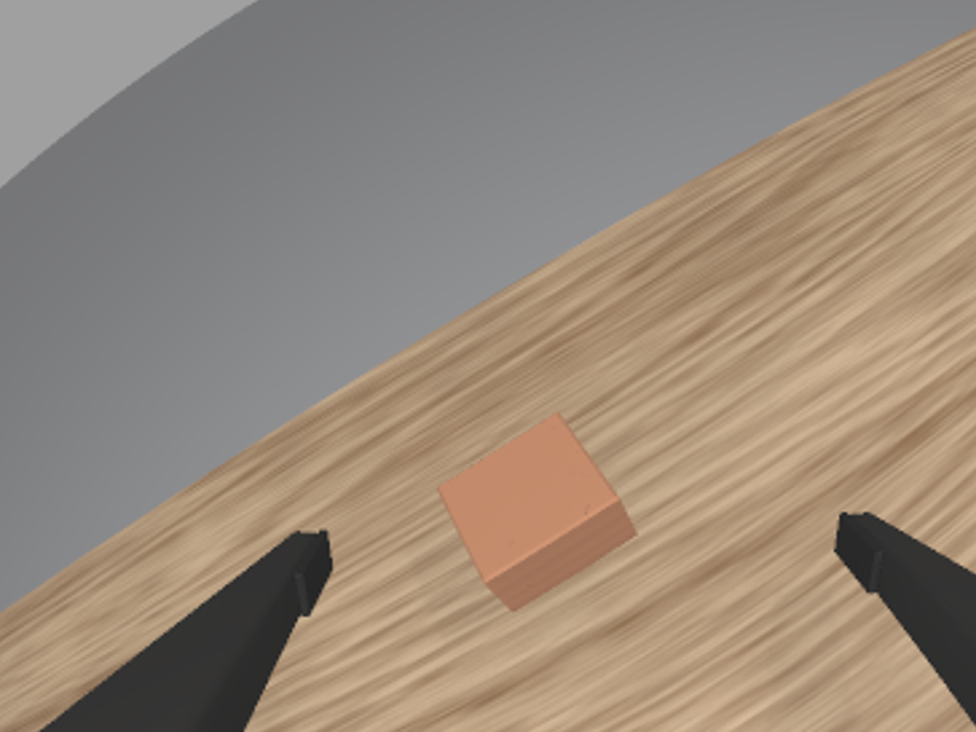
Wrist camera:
Gripper needs to face point x=714, y=615. What's the shift across and up/down? I need it in inches. Tell me briefly. Correction is 1.1 inches to the right and 0.8 inches down.
Is the gripper currently to the right of the block, so that it must move left? (Y/N) Y.
Which direction and how far sideways to align the fingertips with point x=542, y=564? I need it in inches. Tell me briefly. Around 0.3 inches to the left.
If the gripper moves 2 inches in the direction it points, is it still short of the block, or not? (Y/N) N.
Where does point x=934, y=111 sit, left or right, with respect to the gripper? Tell me briefly. Right, no doubt.
distance camera point x=934, y=111
I need it in inches. Tell me briefly. 8.6 inches or so.
find the forward offset of point x=714, y=615 from the fingertips along the approach axis
I need it in inches. Tell me briefly. Approx. 0.3 inches.
